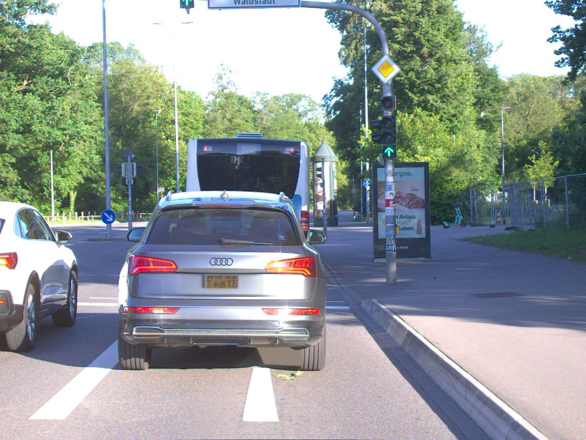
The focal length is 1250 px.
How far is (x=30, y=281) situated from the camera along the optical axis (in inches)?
490

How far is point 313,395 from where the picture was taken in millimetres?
10228

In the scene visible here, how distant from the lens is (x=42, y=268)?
42.4 ft

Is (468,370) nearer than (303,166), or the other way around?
(468,370)

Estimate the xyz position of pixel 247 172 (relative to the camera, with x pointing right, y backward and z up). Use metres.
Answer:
(-0.88, -24.13, 0.90)

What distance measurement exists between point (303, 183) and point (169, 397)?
591 inches

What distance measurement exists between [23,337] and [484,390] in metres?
5.24

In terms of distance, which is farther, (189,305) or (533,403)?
(189,305)

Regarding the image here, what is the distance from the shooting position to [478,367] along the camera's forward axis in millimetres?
10461

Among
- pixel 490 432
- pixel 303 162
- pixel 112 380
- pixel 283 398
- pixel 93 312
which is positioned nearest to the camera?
pixel 490 432

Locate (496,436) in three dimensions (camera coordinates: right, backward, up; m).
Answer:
(1.35, -8.33, -1.42)

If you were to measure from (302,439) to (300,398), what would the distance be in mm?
1818

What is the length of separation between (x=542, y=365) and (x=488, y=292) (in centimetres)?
904

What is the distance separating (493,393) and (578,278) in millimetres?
13129

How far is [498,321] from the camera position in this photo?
14506mm

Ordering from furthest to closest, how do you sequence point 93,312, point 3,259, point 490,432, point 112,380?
point 93,312
point 3,259
point 112,380
point 490,432

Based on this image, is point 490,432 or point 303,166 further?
point 303,166

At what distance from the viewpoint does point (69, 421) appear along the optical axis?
880 centimetres

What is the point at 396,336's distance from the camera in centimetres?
1480

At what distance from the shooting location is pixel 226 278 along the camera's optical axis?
34.2 feet

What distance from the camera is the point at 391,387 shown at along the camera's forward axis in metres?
10.6

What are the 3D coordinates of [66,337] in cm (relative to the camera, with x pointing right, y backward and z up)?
(-260, -1438, -134)

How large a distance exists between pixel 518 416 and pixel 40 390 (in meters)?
4.08
